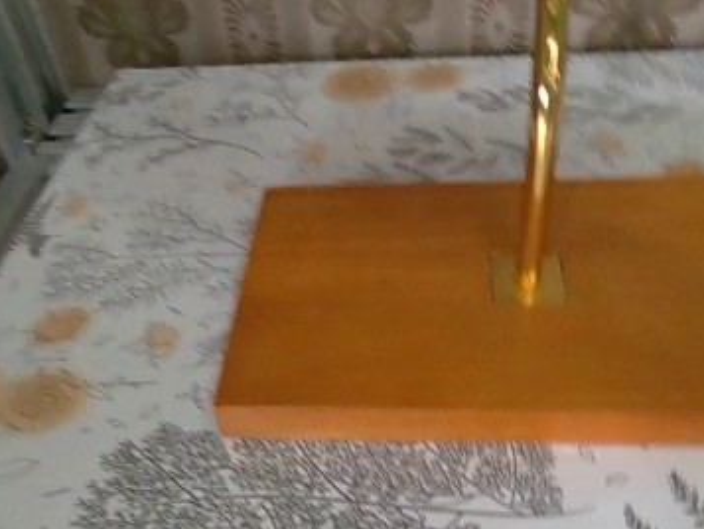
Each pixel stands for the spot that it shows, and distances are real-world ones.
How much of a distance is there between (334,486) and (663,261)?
144 millimetres

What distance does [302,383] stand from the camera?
25.4 cm

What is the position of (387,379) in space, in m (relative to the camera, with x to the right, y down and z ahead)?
(0.012, 0.038, 0.252)

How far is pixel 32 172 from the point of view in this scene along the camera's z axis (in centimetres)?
43.4

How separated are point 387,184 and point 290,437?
12.3 cm

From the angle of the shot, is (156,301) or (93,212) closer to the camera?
(156,301)

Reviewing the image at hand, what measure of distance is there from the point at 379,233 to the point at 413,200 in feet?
0.080

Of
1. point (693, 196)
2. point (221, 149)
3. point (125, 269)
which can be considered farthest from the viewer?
point (221, 149)

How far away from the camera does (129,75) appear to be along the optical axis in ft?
1.518

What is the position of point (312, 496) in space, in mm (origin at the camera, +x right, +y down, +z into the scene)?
(-13, 75, 241)

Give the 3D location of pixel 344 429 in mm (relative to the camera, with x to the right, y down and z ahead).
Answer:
(-3, 55, 251)

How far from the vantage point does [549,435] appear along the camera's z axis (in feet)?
0.804

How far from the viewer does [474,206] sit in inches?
12.40

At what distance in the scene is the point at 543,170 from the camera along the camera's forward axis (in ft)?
0.815

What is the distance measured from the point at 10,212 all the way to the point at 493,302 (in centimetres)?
27.3

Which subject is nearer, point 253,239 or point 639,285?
point 639,285

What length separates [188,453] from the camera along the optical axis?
257 mm

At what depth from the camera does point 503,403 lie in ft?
0.793

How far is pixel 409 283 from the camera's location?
28.5 centimetres

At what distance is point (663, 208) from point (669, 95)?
0.377 ft

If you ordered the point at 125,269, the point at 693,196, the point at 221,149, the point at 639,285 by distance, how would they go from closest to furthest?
the point at 639,285
the point at 693,196
the point at 125,269
the point at 221,149

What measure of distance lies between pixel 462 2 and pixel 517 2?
0.097 feet

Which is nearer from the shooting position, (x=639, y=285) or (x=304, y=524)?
(x=304, y=524)
